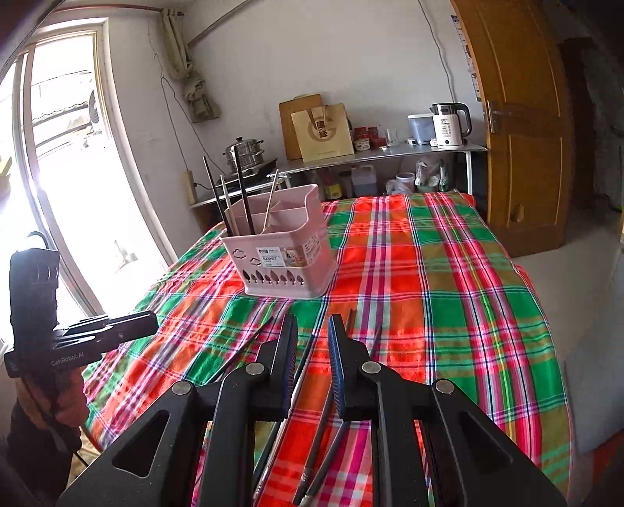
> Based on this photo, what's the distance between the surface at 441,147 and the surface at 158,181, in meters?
1.660
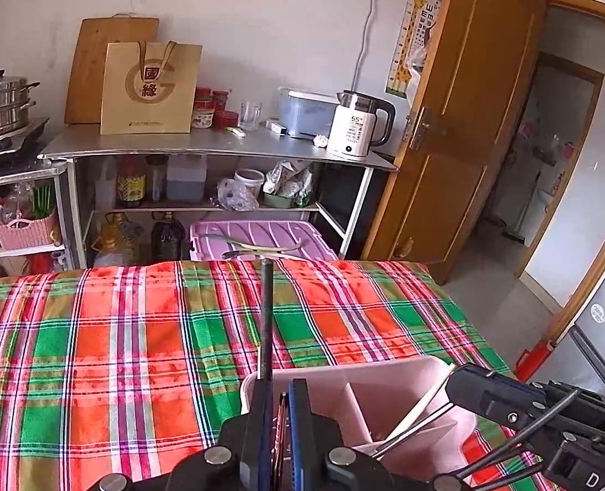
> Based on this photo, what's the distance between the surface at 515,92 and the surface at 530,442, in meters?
1.869
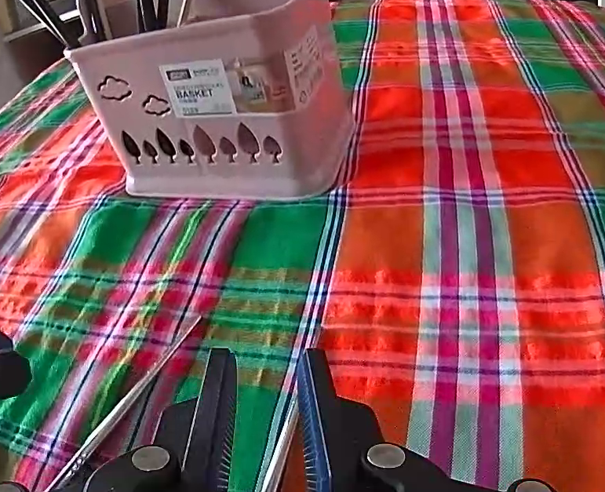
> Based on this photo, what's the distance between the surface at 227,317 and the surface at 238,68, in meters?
0.123
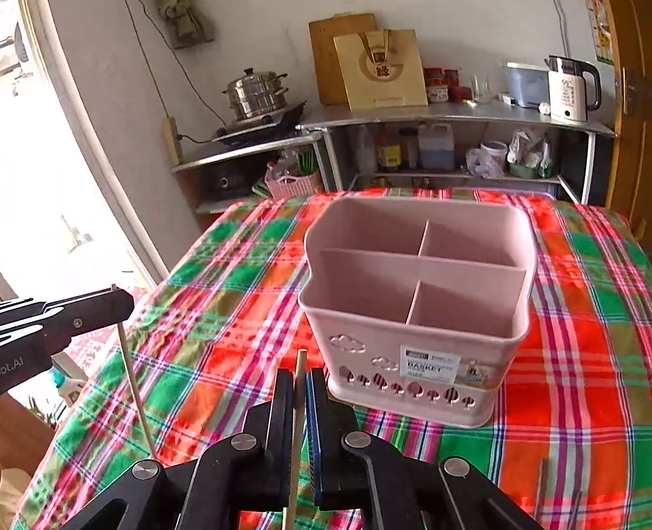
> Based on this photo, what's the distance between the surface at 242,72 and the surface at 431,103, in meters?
0.963
